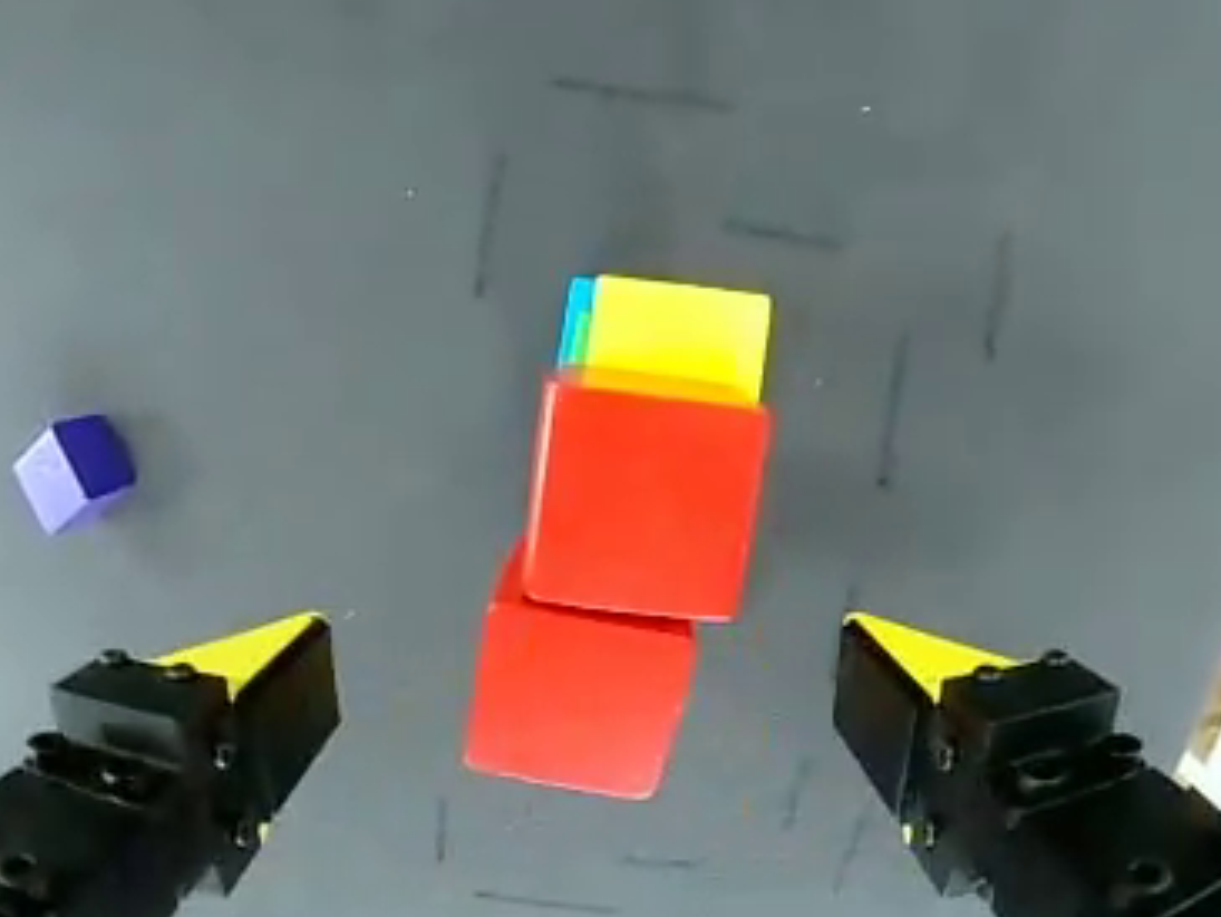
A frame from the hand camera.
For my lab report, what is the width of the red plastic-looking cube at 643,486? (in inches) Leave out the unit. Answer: 1.2
